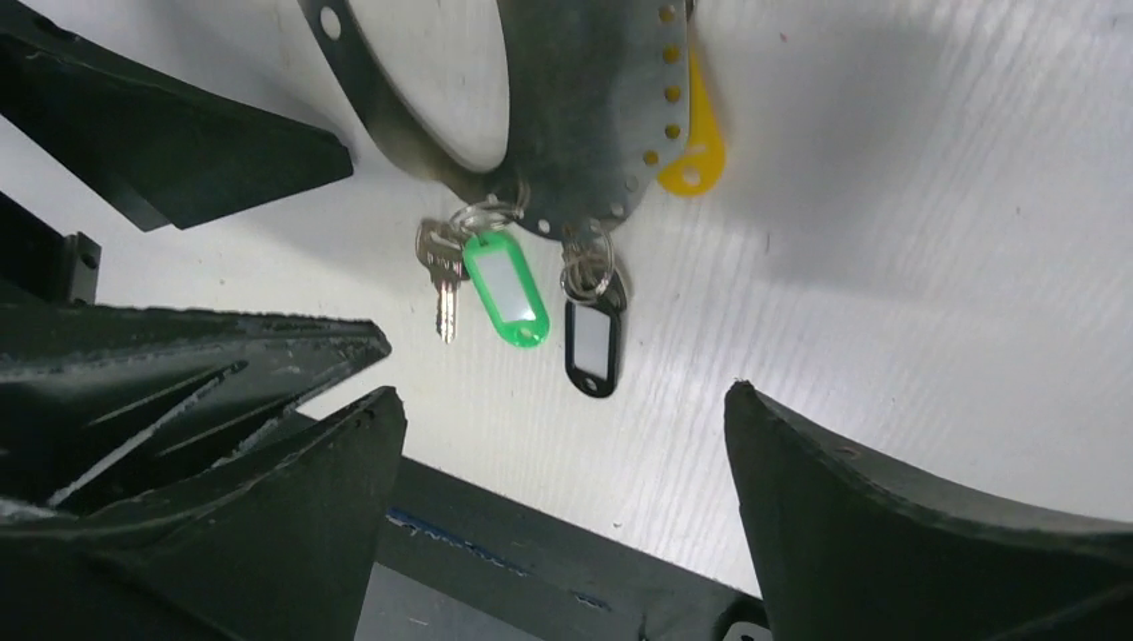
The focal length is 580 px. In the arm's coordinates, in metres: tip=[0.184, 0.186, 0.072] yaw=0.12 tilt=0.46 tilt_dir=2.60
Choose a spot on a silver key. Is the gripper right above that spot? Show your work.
Silver key: at (438, 239)
Going straight down, the gripper lands at: (623, 293)
Gap right in the image: about -0.071 m
Gap up in the image: about 0.006 m
Image right, in the arm's axes = (cos(yaw), sin(yaw)) = (cos(0.12), sin(0.12)) = (0.993, 0.120)
Image up, in the arm's axes = (-sin(yaw), cos(yaw)) = (-0.120, 0.993)
Move = gap right * image right + gap up * image up = -0.071 * (0.993, 0.120) + 0.006 * (-0.120, 0.993) = (-0.071, -0.003) m
New position = tip + move = (0.184, 0.186) + (-0.071, -0.003) = (0.113, 0.183) m
Distance to move = sqrt((-0.071)^2 + (-0.003)^2) = 0.071 m
Lined up (within 0.02 m)? 0.071 >= 0.02, so no
